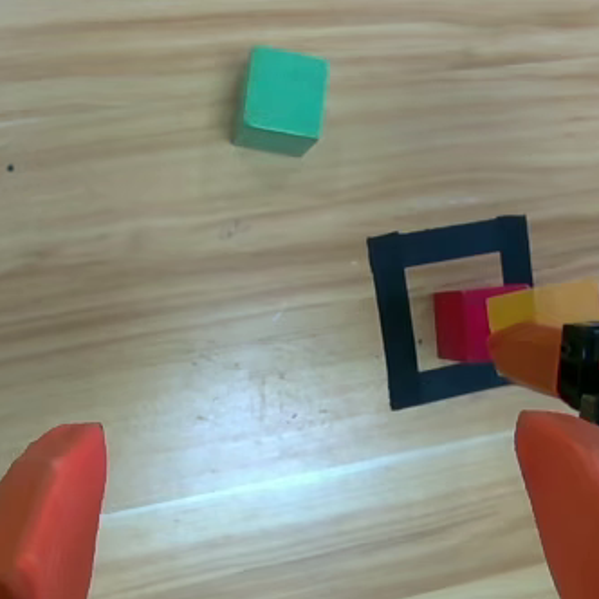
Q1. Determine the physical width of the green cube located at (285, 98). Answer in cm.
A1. approx. 4.3 centimetres

